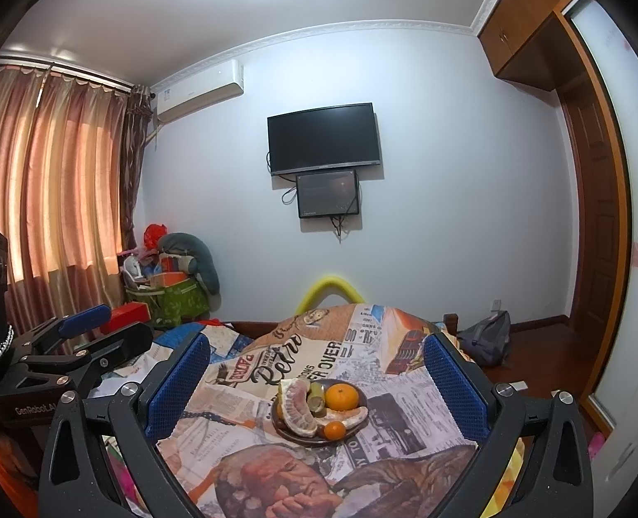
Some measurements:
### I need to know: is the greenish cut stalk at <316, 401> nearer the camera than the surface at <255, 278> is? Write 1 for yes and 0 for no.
1

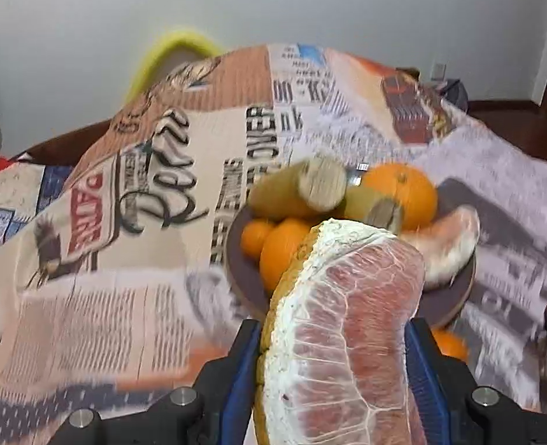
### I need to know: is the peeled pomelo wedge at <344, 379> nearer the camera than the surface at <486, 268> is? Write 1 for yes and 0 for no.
1

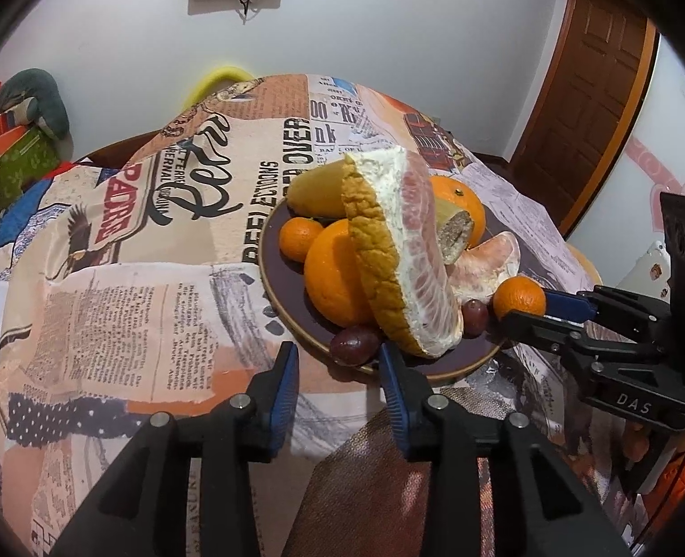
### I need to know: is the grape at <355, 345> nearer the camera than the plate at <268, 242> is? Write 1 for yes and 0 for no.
1

